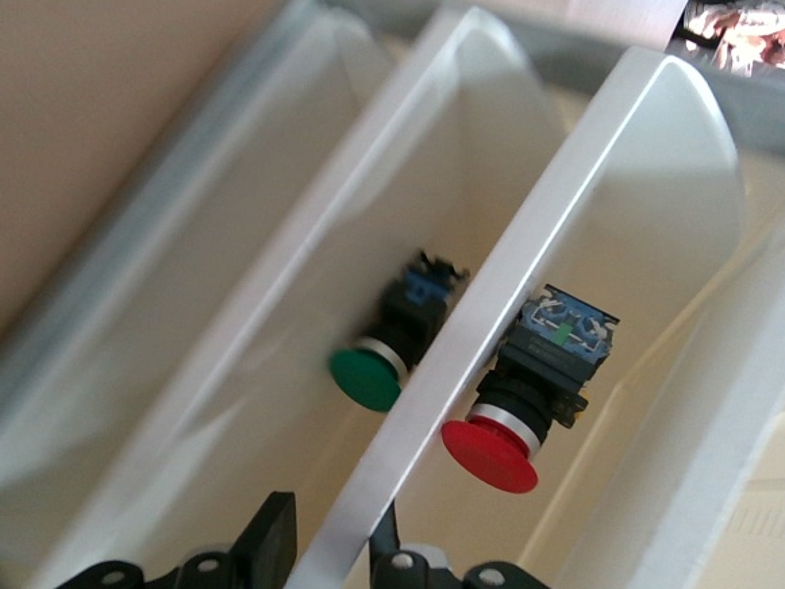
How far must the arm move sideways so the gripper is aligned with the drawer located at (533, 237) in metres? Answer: Right by 0.061 m
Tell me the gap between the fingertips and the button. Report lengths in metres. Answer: 0.056 m
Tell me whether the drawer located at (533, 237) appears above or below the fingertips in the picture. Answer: Above
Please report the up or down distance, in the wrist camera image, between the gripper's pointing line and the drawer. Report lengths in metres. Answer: Up by 0.088 m
